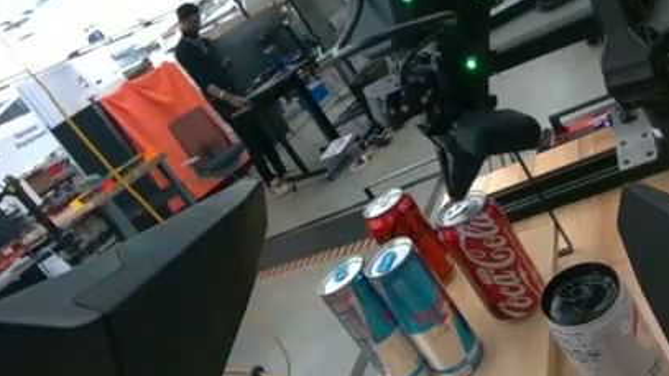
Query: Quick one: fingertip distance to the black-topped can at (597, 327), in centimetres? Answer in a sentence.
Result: The separation between the fingertips and the black-topped can at (597, 327) measures 26.7 cm.
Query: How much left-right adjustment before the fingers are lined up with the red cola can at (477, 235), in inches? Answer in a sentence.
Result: To line the gripper up with the red cola can at (477, 235), it needs to move 2.6 in to the right.
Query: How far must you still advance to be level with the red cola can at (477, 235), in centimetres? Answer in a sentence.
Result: Depth-wise, along the approach, the red cola can at (477, 235) lies in front of the fingers by 33.6 cm.
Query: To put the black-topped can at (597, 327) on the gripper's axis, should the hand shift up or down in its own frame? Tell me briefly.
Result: It's down.
